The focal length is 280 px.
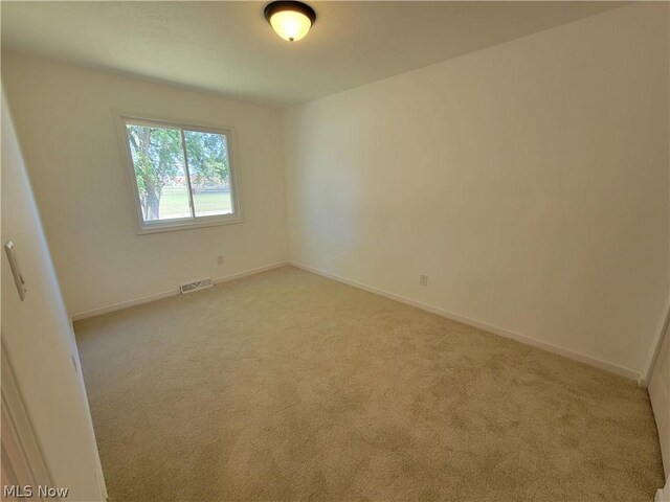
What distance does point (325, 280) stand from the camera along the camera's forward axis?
4051 millimetres

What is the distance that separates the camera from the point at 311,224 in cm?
427

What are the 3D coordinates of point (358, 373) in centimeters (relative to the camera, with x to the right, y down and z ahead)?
(18, 92, 210)

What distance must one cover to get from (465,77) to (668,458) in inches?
108

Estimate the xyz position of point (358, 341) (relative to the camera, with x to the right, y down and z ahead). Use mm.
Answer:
(211, 809, 2516)

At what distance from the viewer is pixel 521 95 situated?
216 cm

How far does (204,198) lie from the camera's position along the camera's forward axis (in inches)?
146

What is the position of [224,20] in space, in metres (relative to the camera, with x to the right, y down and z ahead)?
(-0.73, -1.52, 1.85)

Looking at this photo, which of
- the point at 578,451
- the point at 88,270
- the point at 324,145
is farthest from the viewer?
the point at 324,145

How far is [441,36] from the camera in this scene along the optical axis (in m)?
2.06

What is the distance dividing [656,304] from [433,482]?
1924 millimetres

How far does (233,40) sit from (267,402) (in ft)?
8.52

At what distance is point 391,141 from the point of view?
9.88ft

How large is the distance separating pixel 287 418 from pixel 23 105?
3352 millimetres

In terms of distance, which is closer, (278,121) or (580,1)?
(580,1)

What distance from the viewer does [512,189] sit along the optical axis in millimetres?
2330

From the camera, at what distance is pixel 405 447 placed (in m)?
1.52

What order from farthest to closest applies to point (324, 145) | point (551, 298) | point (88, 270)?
point (324, 145) → point (88, 270) → point (551, 298)

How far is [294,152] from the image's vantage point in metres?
4.20

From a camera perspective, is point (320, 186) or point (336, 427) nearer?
point (336, 427)

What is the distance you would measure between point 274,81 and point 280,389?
2964mm

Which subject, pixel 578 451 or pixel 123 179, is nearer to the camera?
pixel 578 451

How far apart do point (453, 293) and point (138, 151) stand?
12.2 ft
